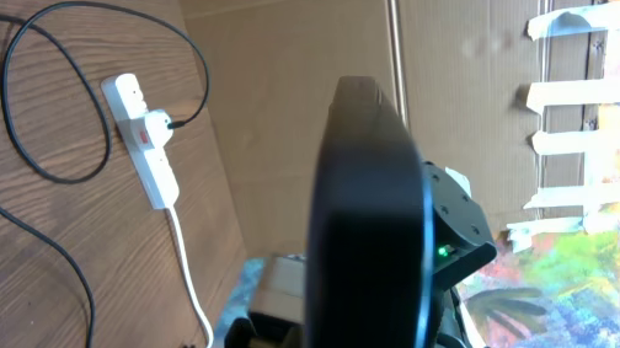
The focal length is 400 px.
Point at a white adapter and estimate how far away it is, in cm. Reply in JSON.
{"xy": [145, 133], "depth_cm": 55.8}
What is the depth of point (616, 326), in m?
1.121
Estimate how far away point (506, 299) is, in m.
1.103
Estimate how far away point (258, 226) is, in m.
1.044
